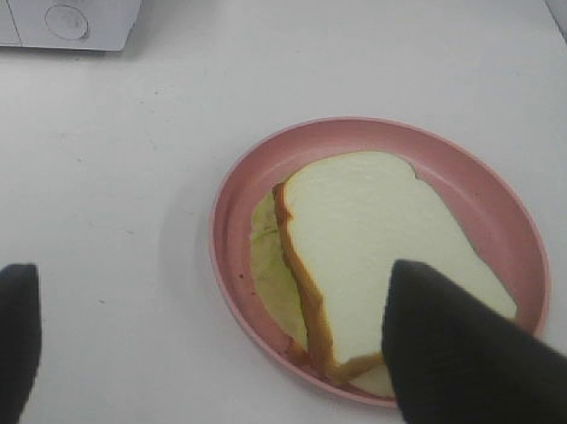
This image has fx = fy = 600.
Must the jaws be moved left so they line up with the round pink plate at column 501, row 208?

Nope.

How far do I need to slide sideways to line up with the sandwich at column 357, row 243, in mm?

89 millimeters to the right.

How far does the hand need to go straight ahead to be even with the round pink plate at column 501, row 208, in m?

0.264 meters.

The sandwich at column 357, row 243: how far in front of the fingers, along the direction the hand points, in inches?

8.1 inches.

